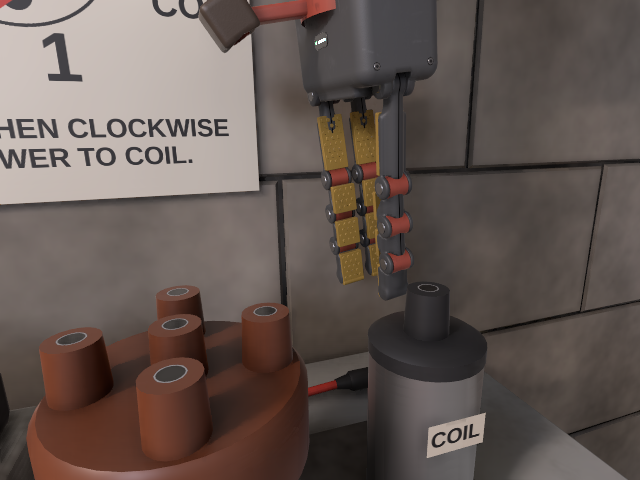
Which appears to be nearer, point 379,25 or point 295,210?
point 379,25

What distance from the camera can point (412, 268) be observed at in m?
0.404

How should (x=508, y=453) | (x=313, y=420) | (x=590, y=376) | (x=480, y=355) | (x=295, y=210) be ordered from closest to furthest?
(x=480, y=355), (x=508, y=453), (x=313, y=420), (x=295, y=210), (x=590, y=376)

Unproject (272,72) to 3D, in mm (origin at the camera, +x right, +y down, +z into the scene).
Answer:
(-38, -135, 316)

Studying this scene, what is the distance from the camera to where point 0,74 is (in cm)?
25.7

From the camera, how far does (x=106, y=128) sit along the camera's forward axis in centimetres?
28.3

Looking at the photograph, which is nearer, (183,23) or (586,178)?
(183,23)

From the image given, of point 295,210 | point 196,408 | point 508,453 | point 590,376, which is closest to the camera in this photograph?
point 196,408

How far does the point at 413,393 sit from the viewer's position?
17.4cm

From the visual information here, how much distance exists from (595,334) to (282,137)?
49.5cm

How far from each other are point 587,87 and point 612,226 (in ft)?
0.582

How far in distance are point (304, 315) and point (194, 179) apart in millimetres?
161

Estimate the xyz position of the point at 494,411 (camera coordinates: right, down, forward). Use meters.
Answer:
(0.138, 0.136, 0.310)

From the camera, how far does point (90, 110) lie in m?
0.277

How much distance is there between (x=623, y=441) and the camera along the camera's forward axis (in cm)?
60.6

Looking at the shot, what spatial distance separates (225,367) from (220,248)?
182mm

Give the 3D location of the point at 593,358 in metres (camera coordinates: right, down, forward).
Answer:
(0.374, 0.162, 0.535)

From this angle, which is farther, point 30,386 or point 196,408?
point 30,386

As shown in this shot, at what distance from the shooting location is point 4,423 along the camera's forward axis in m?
0.185

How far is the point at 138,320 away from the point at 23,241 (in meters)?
0.101

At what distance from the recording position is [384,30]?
7.85 inches

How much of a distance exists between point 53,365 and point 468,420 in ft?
0.555

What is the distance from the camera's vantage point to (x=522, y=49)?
388 millimetres
